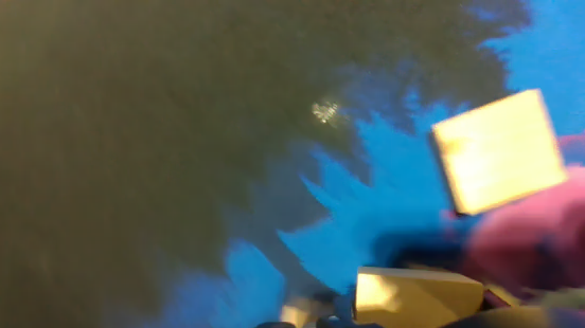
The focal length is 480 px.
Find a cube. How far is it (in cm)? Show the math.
Position in the image: (499, 157)
Edge pixels: (443, 171), (555, 134)
Span in pixels = sqrt((555 - 443)**2 + (171 - 134)**2) = 118 px
True span ~ 5.6 cm
Distance from the camera = focal length * true span / span in pixels = 480 * 5.6 / 118 = 22.8 cm
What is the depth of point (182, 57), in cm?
29.1
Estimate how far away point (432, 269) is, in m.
0.29
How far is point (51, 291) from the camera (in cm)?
30.8
